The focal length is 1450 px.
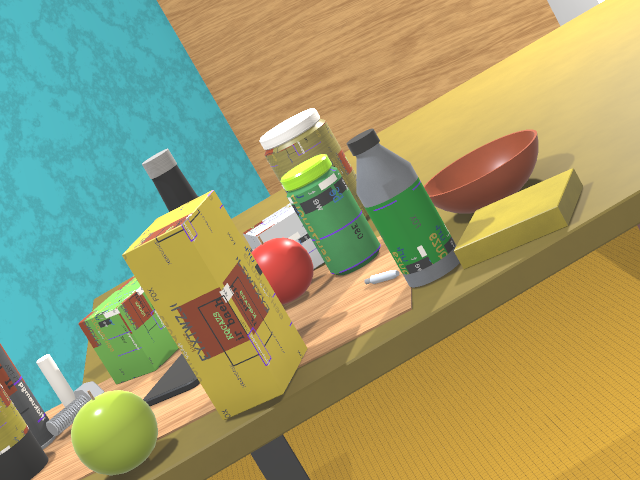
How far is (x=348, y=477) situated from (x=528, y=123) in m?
2.01

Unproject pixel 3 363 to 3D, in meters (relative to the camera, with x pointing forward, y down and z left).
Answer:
(1.584, 0.135, 0.346)

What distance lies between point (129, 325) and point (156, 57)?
12.605 feet

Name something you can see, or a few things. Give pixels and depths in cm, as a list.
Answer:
- plug (382,277): 148.3 cm
- bowl (480,165): 161.9 cm

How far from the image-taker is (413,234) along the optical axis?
4.546ft

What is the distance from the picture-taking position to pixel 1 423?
1.50 m

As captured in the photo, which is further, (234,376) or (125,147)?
(125,147)

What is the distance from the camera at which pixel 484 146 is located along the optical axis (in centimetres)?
161.8

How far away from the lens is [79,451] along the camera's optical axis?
1339 mm

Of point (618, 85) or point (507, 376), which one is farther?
point (507, 376)

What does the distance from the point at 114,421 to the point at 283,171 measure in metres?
0.53

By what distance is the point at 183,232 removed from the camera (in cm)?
128.5

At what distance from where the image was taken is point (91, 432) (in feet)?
4.35

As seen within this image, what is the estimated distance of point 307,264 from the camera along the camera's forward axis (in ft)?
5.23

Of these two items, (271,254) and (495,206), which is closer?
(495,206)

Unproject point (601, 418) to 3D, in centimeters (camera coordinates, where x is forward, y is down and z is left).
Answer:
(320.6, 39.5, -62.3)

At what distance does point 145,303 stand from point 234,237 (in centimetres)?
33.6

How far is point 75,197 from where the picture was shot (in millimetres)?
4908
